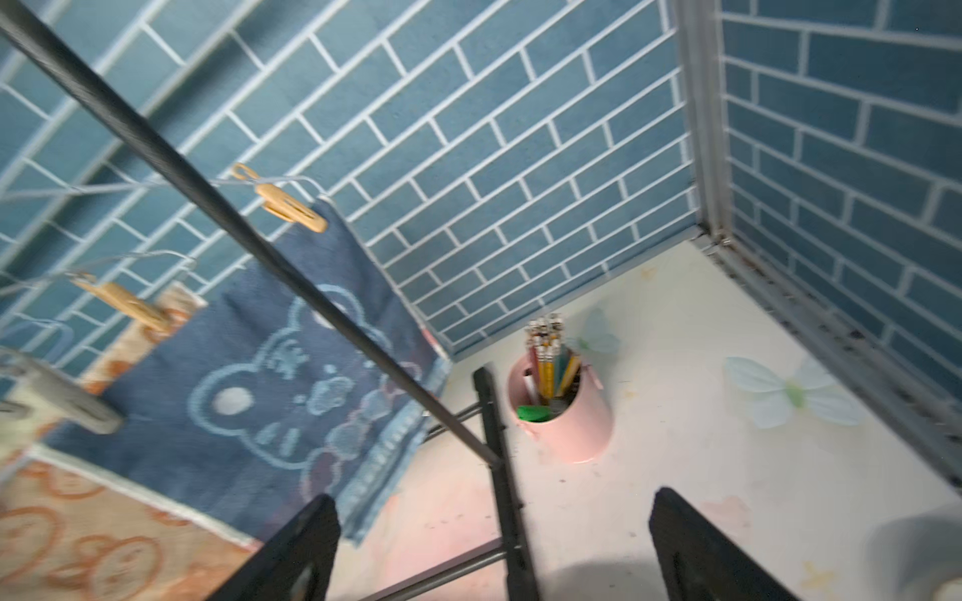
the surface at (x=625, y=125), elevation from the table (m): 0.197
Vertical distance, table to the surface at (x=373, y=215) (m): 0.280
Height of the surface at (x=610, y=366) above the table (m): 0.000
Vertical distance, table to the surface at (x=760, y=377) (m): 0.000
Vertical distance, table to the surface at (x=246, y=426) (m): 0.292
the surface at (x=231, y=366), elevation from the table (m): 0.331
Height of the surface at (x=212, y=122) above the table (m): 0.463
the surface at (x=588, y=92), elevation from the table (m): 0.259
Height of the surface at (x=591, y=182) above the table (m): 0.153
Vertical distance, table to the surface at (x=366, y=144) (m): 0.354
